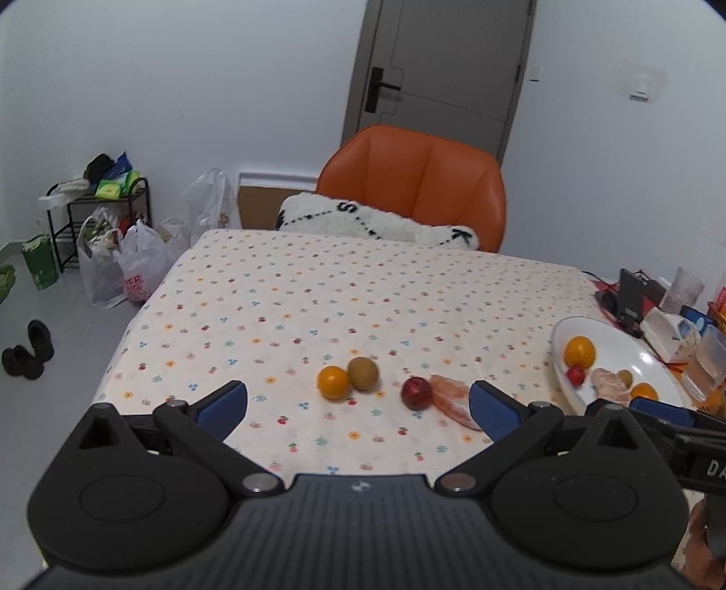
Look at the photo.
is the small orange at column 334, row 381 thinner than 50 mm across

Yes.

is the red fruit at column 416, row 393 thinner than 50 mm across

Yes.

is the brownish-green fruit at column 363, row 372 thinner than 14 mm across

No.

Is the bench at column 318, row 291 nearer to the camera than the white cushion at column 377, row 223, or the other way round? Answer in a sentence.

The bench is in front.

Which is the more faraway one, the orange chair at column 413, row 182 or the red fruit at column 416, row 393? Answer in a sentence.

I'd go with the orange chair.

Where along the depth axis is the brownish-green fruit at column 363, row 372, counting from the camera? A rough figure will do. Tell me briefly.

Around 258 mm.

